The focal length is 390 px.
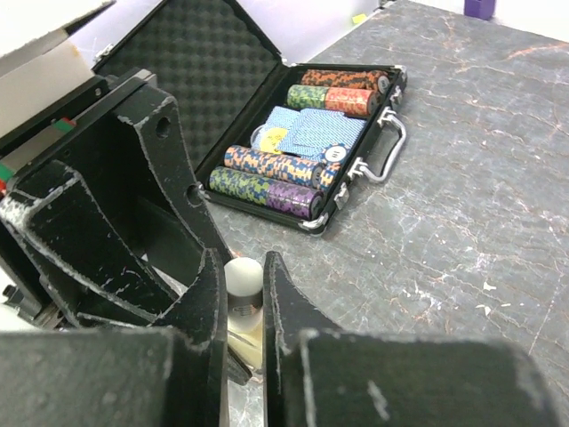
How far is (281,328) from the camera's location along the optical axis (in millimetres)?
76

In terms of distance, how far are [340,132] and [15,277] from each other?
477 millimetres

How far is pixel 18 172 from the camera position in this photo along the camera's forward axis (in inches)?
3.99

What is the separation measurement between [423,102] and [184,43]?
1.213 ft

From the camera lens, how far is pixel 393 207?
0.487 meters

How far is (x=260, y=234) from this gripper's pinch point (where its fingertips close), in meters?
0.377

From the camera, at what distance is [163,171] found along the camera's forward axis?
137mm

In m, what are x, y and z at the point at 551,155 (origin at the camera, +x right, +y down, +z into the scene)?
(0.305, -0.067, 0.465)

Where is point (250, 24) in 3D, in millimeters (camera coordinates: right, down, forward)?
(-59, -318, 644)

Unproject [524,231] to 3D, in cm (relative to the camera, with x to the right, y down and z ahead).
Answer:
(25.0, 1.9, 42.2)

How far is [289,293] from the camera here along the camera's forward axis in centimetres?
10.0

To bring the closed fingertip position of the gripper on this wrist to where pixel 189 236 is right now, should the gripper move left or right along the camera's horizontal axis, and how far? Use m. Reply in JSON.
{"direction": "left", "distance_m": 0.025}

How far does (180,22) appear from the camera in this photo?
1.883ft

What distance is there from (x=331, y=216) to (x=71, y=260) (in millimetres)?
395

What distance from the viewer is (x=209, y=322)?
3.11 inches

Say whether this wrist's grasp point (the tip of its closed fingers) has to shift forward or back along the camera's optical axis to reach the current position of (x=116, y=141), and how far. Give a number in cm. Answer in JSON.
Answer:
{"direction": "back", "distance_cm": 1.9}

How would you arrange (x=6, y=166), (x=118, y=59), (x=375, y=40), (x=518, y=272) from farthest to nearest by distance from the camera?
(x=375, y=40) > (x=118, y=59) > (x=518, y=272) > (x=6, y=166)

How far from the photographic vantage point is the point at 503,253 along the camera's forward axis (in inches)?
16.30

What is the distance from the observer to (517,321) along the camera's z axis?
0.374 meters

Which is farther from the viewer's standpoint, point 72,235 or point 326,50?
point 326,50

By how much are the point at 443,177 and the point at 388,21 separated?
0.388 m

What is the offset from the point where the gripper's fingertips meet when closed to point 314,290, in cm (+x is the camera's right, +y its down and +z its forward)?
(4.8, 7.3, 30.5)

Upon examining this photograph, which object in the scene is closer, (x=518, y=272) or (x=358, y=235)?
(x=518, y=272)

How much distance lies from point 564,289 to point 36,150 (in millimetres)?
440

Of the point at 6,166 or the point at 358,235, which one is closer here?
the point at 6,166

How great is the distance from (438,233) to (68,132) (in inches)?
16.39

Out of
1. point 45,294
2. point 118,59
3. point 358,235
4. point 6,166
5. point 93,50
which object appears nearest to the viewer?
point 6,166
